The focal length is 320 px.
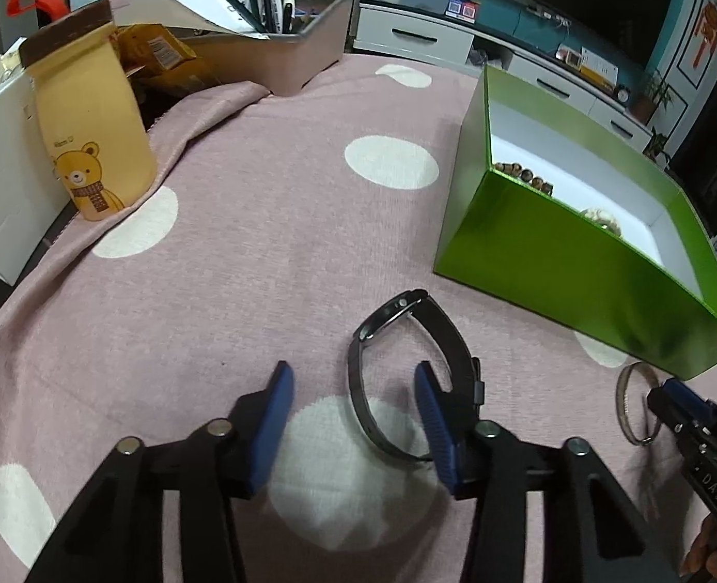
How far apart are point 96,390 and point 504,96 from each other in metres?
0.374

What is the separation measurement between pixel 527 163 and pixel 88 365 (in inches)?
14.55

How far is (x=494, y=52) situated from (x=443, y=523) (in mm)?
1980

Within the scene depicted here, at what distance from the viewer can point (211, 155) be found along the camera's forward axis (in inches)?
7.93

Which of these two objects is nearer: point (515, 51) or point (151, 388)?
point (151, 388)

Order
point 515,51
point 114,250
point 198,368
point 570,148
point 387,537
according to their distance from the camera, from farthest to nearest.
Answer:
point 515,51 → point 570,148 → point 114,250 → point 198,368 → point 387,537

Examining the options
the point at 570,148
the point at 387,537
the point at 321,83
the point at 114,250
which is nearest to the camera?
the point at 387,537

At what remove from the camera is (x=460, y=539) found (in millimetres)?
102

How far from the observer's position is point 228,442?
7.1cm

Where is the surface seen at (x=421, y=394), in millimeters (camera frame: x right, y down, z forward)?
(22, 36, 106)

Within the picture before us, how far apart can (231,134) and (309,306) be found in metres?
0.167

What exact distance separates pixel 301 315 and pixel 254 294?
26 mm

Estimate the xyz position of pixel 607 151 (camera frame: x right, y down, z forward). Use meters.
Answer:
(0.257, -0.141, 0.227)

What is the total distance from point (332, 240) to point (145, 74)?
0.777 feet

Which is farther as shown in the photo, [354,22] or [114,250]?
[354,22]

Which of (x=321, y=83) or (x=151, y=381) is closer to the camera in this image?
(x=151, y=381)

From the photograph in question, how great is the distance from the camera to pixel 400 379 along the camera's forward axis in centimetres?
14.0

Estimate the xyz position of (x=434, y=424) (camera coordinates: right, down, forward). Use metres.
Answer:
(0.023, 0.039, 0.087)

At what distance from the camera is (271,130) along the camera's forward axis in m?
0.226

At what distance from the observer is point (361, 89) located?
0.288 metres

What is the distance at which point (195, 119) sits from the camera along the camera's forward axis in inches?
7.86

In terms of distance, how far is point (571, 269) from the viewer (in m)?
0.132

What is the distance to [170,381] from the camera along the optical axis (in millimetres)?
121
